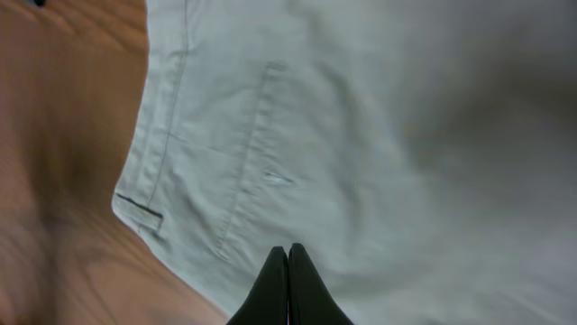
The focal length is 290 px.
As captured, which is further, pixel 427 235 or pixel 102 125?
pixel 102 125

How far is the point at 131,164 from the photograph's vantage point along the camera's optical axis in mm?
268

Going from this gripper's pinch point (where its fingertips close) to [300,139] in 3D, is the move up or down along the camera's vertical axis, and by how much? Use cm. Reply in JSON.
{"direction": "up", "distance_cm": 5.0}

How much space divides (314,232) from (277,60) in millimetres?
124

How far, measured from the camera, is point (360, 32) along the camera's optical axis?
186mm

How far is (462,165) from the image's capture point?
0.168 metres

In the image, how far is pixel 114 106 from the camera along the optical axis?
0.896 feet

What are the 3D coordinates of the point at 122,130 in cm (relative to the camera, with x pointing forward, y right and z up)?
(27.1, -15.2, 2.9)

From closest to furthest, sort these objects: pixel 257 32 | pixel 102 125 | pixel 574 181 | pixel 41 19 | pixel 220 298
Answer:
pixel 574 181 < pixel 257 32 < pixel 220 298 < pixel 102 125 < pixel 41 19

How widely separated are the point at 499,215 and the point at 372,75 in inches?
4.27

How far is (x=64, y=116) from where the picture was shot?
30.2 centimetres

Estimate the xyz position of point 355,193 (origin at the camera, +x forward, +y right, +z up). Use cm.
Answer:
(19.2, 4.6, -2.1)

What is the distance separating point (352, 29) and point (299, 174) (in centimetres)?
10.2

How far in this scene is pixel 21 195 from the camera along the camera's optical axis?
0.339m

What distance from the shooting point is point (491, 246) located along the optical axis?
164mm

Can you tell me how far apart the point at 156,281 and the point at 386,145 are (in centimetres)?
23.0

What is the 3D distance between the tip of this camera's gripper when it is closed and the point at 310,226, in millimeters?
112

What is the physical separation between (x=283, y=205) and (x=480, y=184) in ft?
0.403

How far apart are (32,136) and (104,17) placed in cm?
16.5

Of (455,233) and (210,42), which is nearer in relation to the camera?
(455,233)

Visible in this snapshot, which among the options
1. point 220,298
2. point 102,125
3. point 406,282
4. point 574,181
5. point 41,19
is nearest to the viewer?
point 574,181

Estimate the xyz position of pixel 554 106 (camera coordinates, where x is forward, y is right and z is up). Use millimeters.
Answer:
(151, 140, 28)

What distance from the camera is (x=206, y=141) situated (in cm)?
23.5

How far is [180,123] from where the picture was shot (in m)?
0.244

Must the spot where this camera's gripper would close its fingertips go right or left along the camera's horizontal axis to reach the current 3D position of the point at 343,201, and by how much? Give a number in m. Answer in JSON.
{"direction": "right", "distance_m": 0.039}

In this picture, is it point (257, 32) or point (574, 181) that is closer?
point (574, 181)

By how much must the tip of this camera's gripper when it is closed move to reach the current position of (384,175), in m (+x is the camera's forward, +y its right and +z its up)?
(0.090, 0.062, 0.026)
